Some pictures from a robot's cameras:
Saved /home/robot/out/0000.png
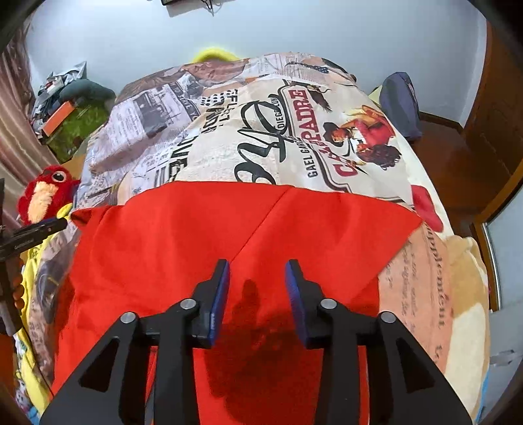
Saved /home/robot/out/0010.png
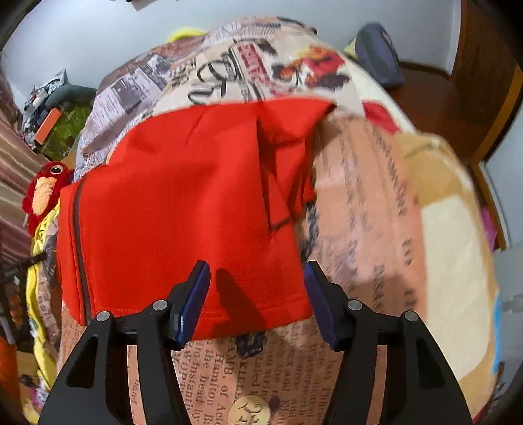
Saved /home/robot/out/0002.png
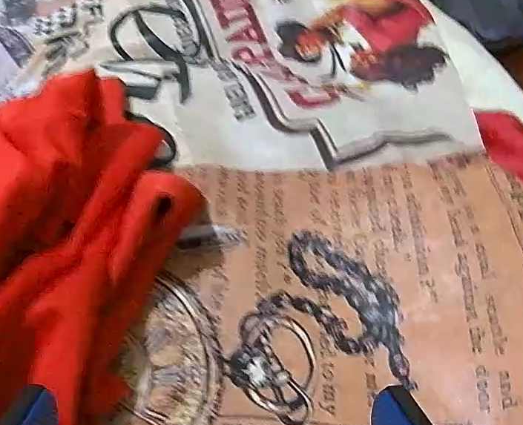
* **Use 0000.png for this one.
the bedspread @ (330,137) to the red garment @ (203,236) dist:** 11 in
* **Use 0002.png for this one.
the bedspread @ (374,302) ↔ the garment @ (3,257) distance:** 7 in
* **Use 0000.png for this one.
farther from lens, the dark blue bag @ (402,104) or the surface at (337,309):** The dark blue bag @ (402,104)
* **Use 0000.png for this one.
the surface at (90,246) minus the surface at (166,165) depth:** -4 in
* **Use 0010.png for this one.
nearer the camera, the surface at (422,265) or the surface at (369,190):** The surface at (422,265)
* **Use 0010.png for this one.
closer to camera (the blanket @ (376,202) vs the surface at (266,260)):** The surface at (266,260)
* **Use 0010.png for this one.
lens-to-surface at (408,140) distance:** 7 in
